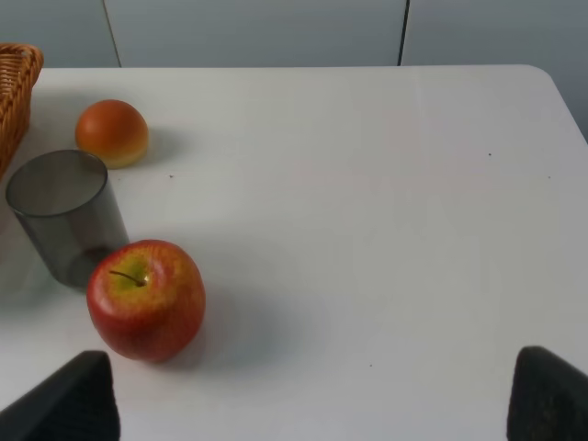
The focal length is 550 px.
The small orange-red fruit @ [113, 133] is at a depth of 51.7 centimetres.
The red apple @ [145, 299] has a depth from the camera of 35.9 centimetres.
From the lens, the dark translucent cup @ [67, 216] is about 37.5 centimetres away.
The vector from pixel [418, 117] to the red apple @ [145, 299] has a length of 36.5 centimetres.
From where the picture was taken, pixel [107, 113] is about 51.7 centimetres away.
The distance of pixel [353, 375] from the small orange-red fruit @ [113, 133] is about 30.9 centimetres.
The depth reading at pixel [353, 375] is 39.1 centimetres.
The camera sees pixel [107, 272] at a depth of 37.1 centimetres.
